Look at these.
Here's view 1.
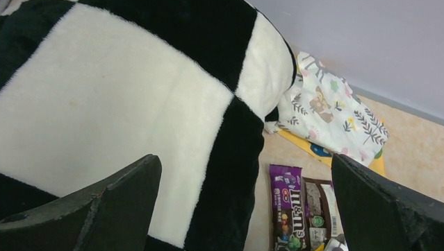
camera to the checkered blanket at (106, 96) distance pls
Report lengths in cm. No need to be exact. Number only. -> 23
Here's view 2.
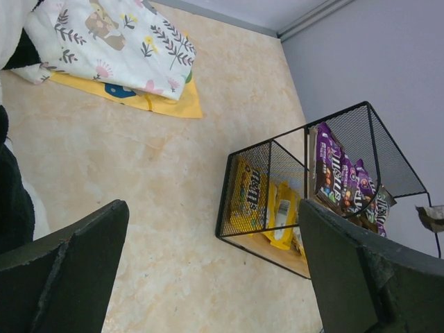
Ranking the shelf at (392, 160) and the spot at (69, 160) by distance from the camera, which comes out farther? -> shelf at (392, 160)
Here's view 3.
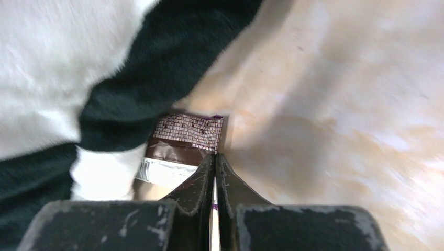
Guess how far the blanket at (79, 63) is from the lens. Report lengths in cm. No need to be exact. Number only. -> 8
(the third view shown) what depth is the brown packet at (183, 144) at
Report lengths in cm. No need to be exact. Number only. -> 16
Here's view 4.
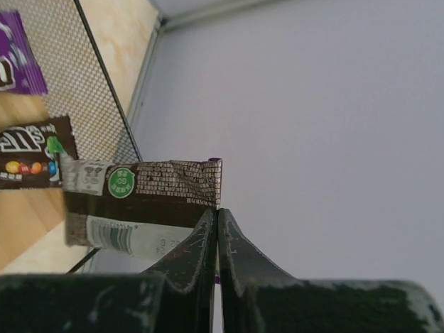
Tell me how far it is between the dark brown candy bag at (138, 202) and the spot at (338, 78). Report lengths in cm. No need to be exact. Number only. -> 43
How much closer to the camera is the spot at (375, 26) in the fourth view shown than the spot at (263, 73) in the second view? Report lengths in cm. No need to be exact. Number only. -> 24
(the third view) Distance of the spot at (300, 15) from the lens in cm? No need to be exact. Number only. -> 12
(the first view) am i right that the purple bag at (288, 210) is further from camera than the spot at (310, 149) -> no
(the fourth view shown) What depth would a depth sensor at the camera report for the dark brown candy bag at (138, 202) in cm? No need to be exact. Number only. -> 16
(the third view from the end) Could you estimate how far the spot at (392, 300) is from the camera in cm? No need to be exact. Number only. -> 7
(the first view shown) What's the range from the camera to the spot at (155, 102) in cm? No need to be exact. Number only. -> 25
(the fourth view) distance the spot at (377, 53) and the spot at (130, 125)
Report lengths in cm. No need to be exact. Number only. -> 45
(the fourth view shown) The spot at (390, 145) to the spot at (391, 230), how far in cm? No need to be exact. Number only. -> 12
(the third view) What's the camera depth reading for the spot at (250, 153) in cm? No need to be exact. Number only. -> 14
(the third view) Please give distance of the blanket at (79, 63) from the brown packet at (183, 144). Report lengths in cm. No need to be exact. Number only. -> 8
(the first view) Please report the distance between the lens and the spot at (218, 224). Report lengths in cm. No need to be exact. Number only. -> 26
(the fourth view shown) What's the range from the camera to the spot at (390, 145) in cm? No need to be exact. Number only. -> 41
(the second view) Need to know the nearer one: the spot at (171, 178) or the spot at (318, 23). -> spot at (171, 178)
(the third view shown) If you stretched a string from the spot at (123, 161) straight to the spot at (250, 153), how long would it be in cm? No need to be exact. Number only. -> 8
